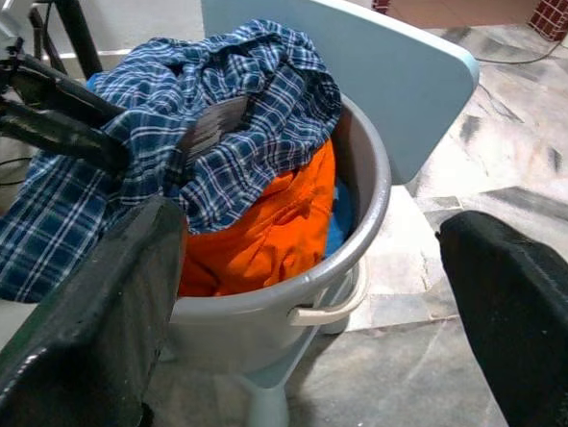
[request] Report the depth value at the grey label at [211, 126]. (in inches)
[reply] 12.5 inches
[request] From this vantage point, how far off is the grey plastic laundry basin at [358, 191]? (in inches)
[reply] 16.9 inches
[request] Which is nearer to us in this shot, the orange garment at [268, 234] or the spot at pixel [380, 353]?
[reply] The orange garment at [268, 234]
[request] If I'm looking through this camera, how far away is the spot at pixel [561, 163]? (in inches)
[reply] 50.3 inches
[request] I'd like the distance from the camera to the spot at pixel [194, 247]. (in inches)
[reply] 12.5 inches
[request] Find the distance between the spot at pixel [42, 209] and the camera. (in inches)
[reply] 11.2 inches
